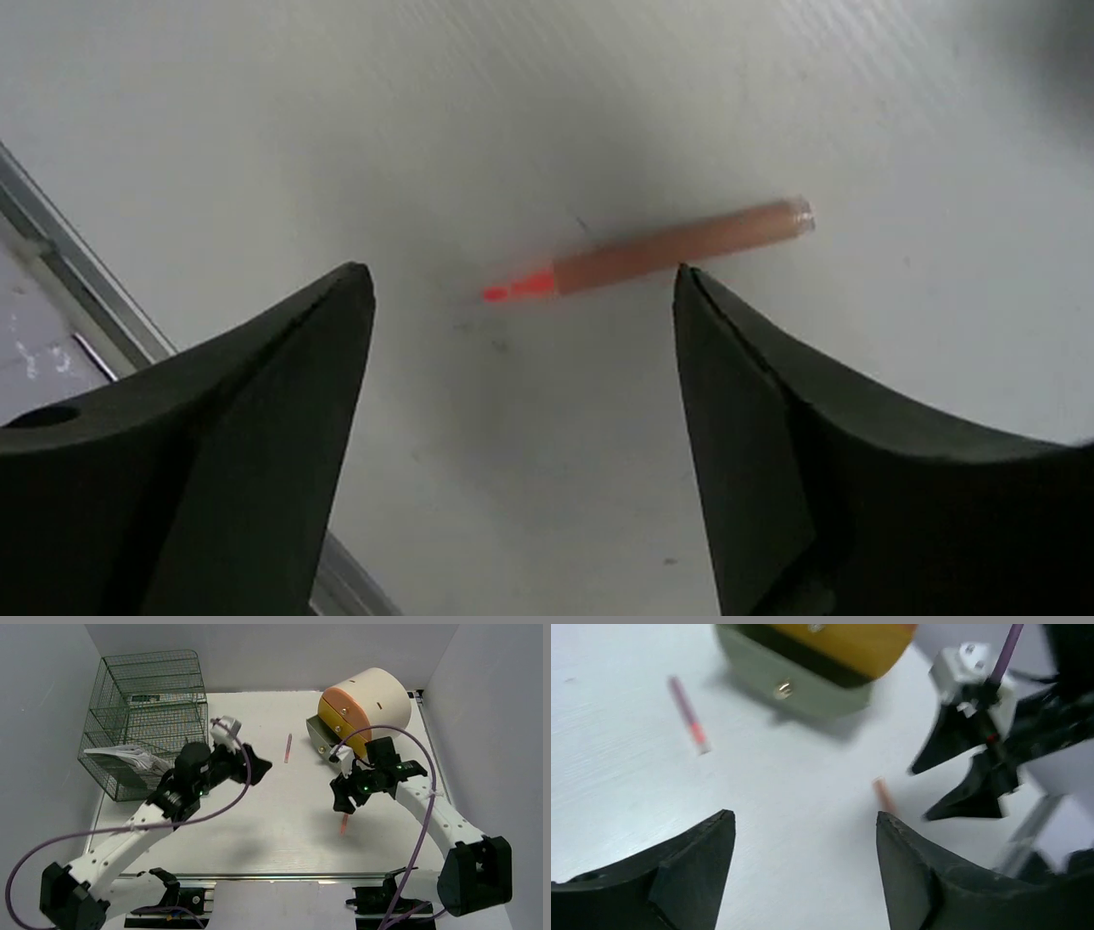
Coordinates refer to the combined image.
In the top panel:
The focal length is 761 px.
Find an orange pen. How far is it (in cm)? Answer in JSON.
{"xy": [668, 248], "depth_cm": 23.8}
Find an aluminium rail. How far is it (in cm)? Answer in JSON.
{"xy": [51, 244], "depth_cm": 28.1}
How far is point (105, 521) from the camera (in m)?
0.062
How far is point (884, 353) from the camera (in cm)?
24.0
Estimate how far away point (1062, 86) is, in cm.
21.1
